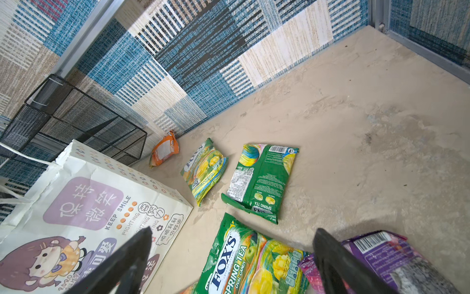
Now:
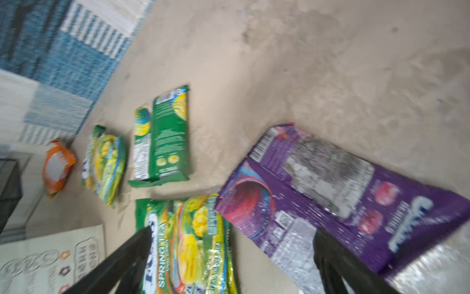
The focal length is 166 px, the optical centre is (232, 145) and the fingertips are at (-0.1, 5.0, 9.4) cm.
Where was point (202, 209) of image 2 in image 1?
[285, 257]
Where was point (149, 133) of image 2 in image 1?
[252, 168]
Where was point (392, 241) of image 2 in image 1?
out of view
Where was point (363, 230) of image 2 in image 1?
out of view
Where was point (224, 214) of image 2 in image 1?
[308, 275]
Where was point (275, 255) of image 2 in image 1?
out of view
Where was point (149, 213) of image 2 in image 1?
[233, 230]
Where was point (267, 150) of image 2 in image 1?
[374, 247]
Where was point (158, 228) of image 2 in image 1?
[238, 247]
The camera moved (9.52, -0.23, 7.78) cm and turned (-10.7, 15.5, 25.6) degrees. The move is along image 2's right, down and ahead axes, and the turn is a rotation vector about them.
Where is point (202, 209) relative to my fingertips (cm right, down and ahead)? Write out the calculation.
In image 1: (285, 257)
Lens distortion: small
Without the rotation = (285, 257) rotated by (10.7, -15.5, -25.6) degrees = (267, 192)
Parallax in x = 267 - 202 = 65 px
Pixels from centre = 267 - 232 = 35 px
Depth = (focal length * move right - pixels from centre * move ahead) / parallax = (166 * 9.52 - 35 * 7.78) / 65 = (1580.32 - 272.3) / 65 = 1308.02 / 65 = 20.1 cm
Right of the camera ≈ -3.6 cm
Down from the camera ≈ 7.3 cm
Offset = (right, down, depth) - fingertips = (-3.6, 7.3, 20.1) - (-0.1, 5.0, 9.4) = (-3.5, 2.3, 10.7) cm
Would closing now pinch that exact spot? no
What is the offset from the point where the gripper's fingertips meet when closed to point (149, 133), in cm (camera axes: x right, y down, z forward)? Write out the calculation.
In image 1: (252, 168)
Lens distortion: small
Without the rotation = (252, 168) rotated by (10.7, -15.5, -25.6) degrees = (209, 137)
Parallax in x = 209 - 149 = 60 px
Pixels from centre = 209 - 232 = -23 px
Depth = (focal length * move right - pixels from centre * move ahead) / parallax = (166 * 9.52 - (-23) * 7.78) / 60 = (1580.32 - (-178.94)) / 60 = 1759.26 / 60 = 29.3 cm
Right of the camera ≈ -14.7 cm
Down from the camera ≈ -1.9 cm
Offset = (right, down, depth) - fingertips = (-14.7, -1.9, 29.3) - (-0.1, 5.0, 9.4) = (-14.6, -6.9, 19.9) cm
Would closing now pinch that exact spot? no
